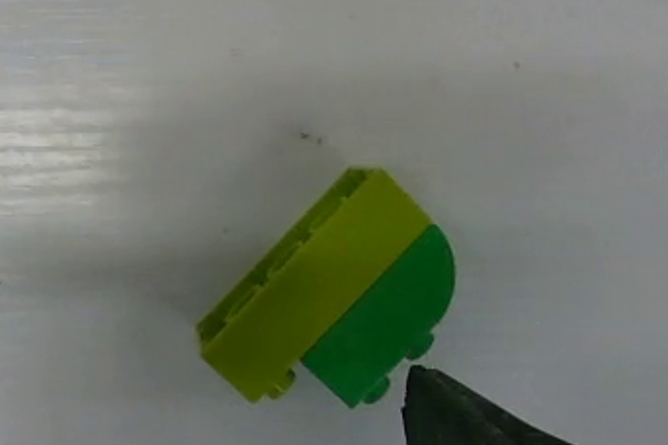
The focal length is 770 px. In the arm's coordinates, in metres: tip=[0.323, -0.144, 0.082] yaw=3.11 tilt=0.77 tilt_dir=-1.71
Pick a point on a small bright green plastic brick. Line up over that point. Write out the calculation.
Small bright green plastic brick: at (385, 326)
Where the gripper would land: (178, 323)
Gap right in the image ~ 0.050 m
Gap up in the image ~ 0.004 m
Image right, in the arm's axes = (cos(yaw), sin(yaw)) = (cos(3.11), sin(3.11)) = (-1.000, 0.032)
Image up, in the arm's axes = (-sin(yaw), cos(yaw)) = (-0.032, -1.000)
Move = gap right * image right + gap up * image up = 0.050 * (-1.000, 0.032) + 0.004 * (-0.032, -1.000) = (-0.050, -0.002) m
New position = tip + move = (0.323, -0.144) + (-0.050, -0.002) = (0.273, -0.146) m
Length of the move = sqrt((-0.050)**2 + (-0.002)**2) = 0.050 m
Lined up before moving (within 0.02 m)? 0.050 >= 0.02, so no
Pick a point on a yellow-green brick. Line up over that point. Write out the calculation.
Yellow-green brick: at (350, 237)
Where the gripper would land: (178, 323)
Gap right in the image ~ 0.040 m
Gap up in the image ~ 0.025 m
Image right, in the arm's axes = (cos(yaw), sin(yaw)) = (cos(3.11), sin(3.11)) = (-1.000, 0.032)
Image up, in the arm's axes = (-sin(yaw), cos(yaw)) = (-0.032, -1.000)
Move = gap right * image right + gap up * image up = 0.040 * (-1.000, 0.032) + 0.025 * (-0.032, -1.000) = (-0.041, -0.024) m
New position = tip + move = (0.323, -0.144) + (-0.041, -0.024) = (0.282, -0.168) m
Length of the move = sqrt((-0.041)**2 + (-0.024)**2) = 0.048 m
Lined up before moving (within 0.02 m)? 0.048 >= 0.02, so no
